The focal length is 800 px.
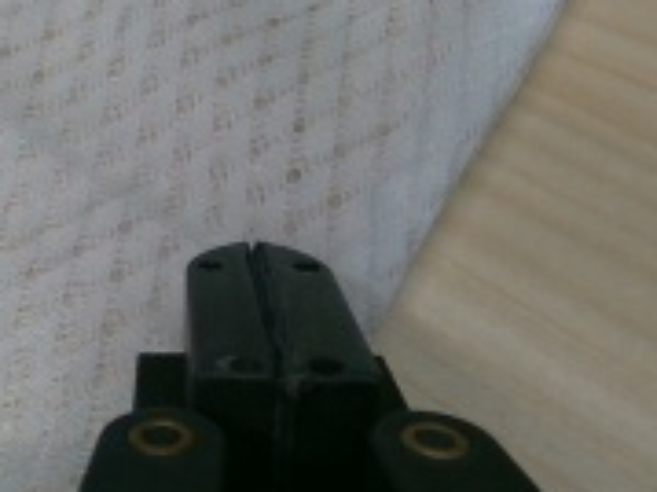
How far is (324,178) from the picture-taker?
132 millimetres

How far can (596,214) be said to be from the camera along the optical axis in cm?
13.4

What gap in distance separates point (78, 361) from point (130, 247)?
21 mm

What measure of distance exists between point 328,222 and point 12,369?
0.178 feet

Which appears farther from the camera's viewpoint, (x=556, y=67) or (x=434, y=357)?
(x=556, y=67)

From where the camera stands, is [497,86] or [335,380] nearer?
[335,380]

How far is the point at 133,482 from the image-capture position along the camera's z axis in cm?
6.4

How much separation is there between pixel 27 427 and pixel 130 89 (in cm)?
6.5

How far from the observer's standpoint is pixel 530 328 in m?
0.126

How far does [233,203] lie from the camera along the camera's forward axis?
0.129 metres

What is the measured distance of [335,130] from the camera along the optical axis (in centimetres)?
13.6

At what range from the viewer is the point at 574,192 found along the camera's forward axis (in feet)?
0.444

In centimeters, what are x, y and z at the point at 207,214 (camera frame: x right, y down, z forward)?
(-2.0, -0.5, 12.7)

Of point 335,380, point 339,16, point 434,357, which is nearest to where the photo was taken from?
point 335,380

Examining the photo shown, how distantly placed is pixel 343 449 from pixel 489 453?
0.045 feet

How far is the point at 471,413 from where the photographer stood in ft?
0.393

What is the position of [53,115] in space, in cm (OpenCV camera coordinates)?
(-4.7, -2.2, 13.0)

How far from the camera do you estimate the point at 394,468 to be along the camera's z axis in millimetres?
69

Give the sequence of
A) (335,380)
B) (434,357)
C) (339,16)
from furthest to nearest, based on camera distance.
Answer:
1. (339,16)
2. (434,357)
3. (335,380)

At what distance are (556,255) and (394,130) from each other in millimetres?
32

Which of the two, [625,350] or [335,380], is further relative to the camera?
[625,350]

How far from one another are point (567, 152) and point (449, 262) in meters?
0.028

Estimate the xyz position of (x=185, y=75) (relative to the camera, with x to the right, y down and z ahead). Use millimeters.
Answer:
(-25, -29, 136)
